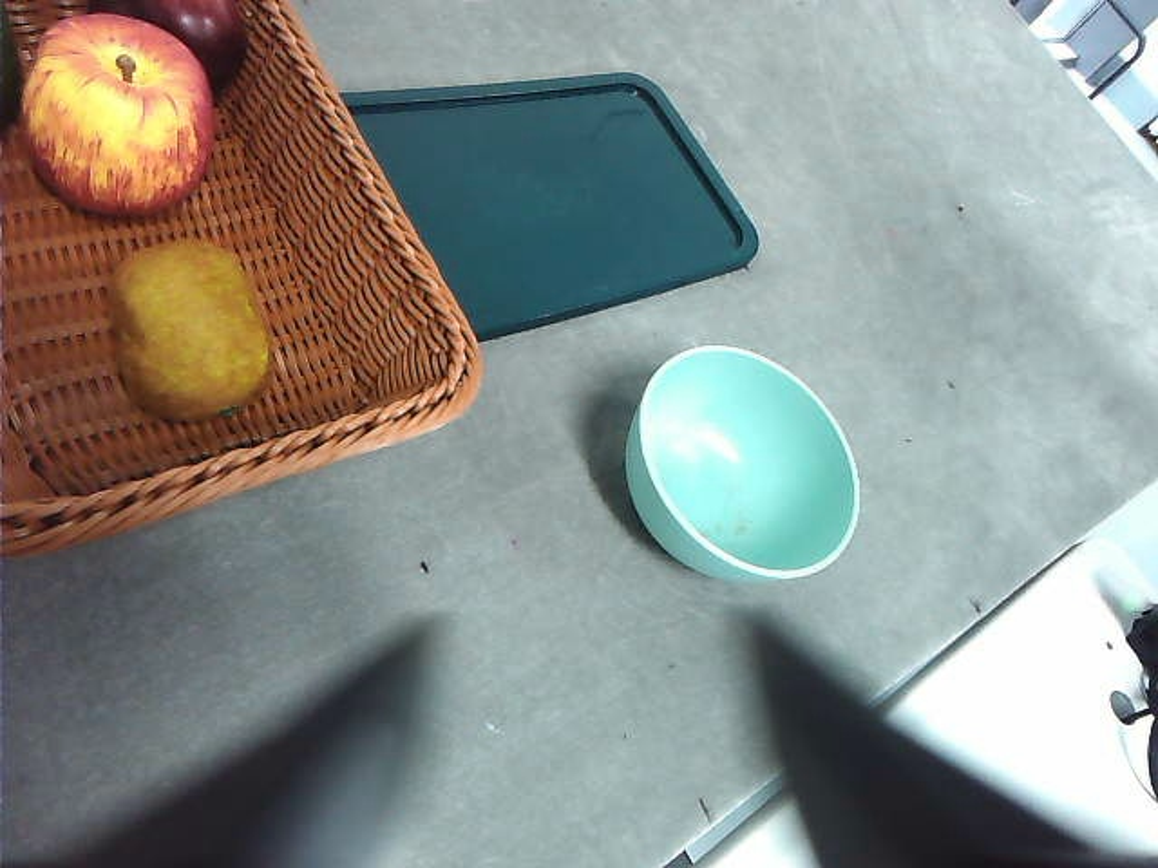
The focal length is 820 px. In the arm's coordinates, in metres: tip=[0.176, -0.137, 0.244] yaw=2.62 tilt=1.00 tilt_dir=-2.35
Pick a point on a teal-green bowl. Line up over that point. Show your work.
Teal-green bowl: pixel (742, 469)
Spot straight below the gripper: (372, 844)
Error right in the image: about 0.170 m
Error up in the image: about 0.189 m
Image right, in the arm's axes = (cos(yaw), sin(yaw)) = (cos(2.62), sin(2.62)) = (-0.867, 0.498)
Image up, in the arm's axes = (-sin(yaw), cos(yaw)) = (-0.498, -0.867)
Move = error right * image right + error up * image up = 0.170 * (-0.867, 0.498) + 0.189 * (-0.498, -0.867) = (-0.242, -0.079) m
Target = tip + move = (0.176, -0.137) + (-0.242, -0.079) = (-0.066, -0.216) m
Distance to move = sqrt((-0.242)^2 + (-0.079)^2) = 0.255 m
Lined up already (within 0.02 m)? 0.255 >= 0.02, so no
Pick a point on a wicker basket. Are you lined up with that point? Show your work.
Wicker basket: pixel (375, 348)
Spot straight below the gripper: (372, 844)
Error right in the image: about -0.032 m
Error up in the image: about 0.193 m
Image right, in the arm's axes = (cos(yaw), sin(yaw)) = (cos(2.62), sin(2.62)) = (-0.867, 0.498)
Image up, in the arm's axes = (-sin(yaw), cos(yaw)) = (-0.498, -0.867)
Move = error right * image right + error up * image up = -0.032 * (-0.867, 0.498) + 0.193 * (-0.498, -0.867) = (-0.068, -0.183) m
Target = tip + move = (0.176, -0.137) + (-0.068, -0.183) = (0.108, -0.320) m
Distance to move = sqrt((-0.068)^2 + (-0.183)^2) = 0.195 m
Lined up (within 0.02 m)? 0.195 >= 0.02, so no
